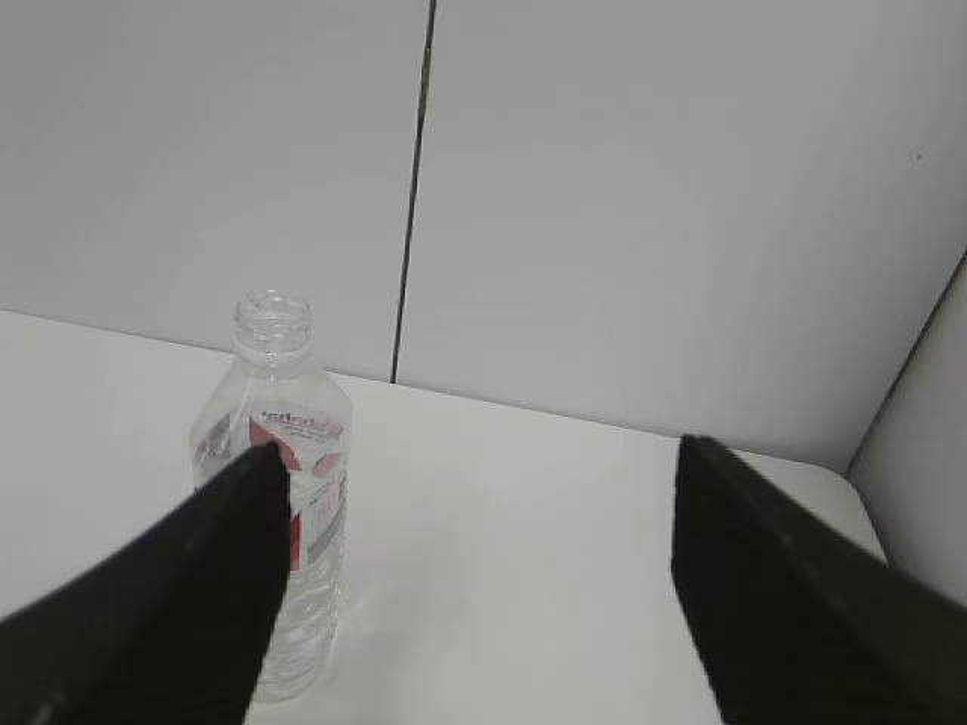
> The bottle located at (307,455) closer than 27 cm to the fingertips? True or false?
True.
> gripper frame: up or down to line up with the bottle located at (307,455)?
Down.
